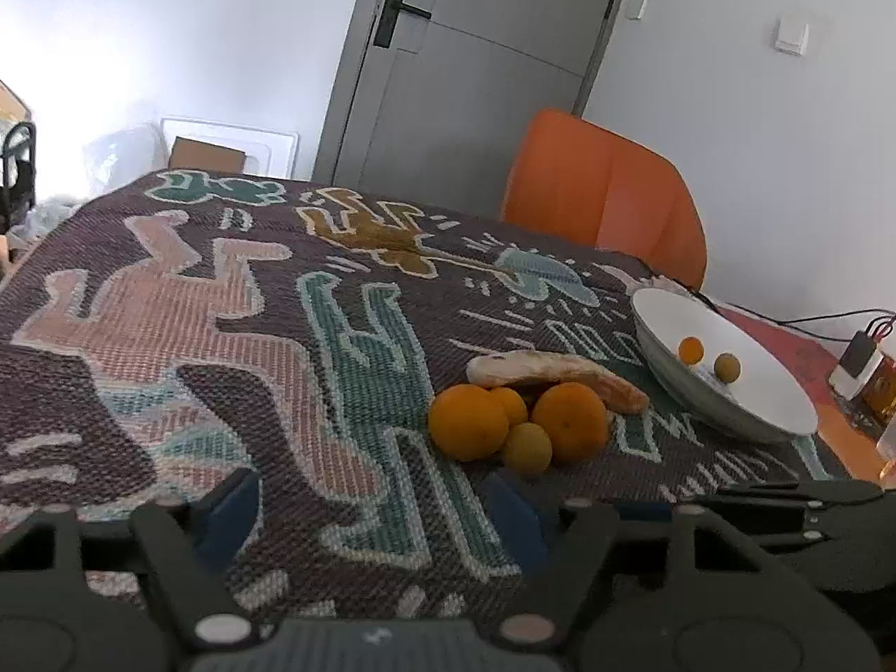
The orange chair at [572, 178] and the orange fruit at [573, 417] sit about 714 mm from each other.
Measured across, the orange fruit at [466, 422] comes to 37 mm.
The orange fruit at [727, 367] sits 391 mm from the camera.
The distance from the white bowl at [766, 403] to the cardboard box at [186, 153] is 1667 mm.
